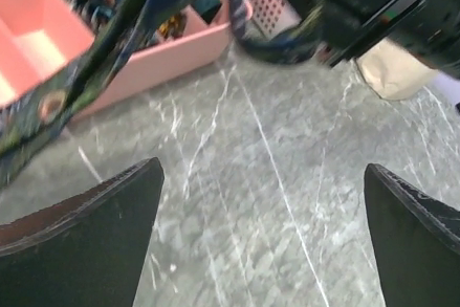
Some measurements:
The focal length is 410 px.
Operator: how much to nudge the hand left or right for the pink tray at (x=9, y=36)
No need to be exact. Answer in a sentence.
Robot: The lateral shift required before the jaws line up with the pink tray is 8 in left.
Operator: gripper pushed 3 in where it points... still short of the pink tray? Answer yes or no.
Robot: Yes
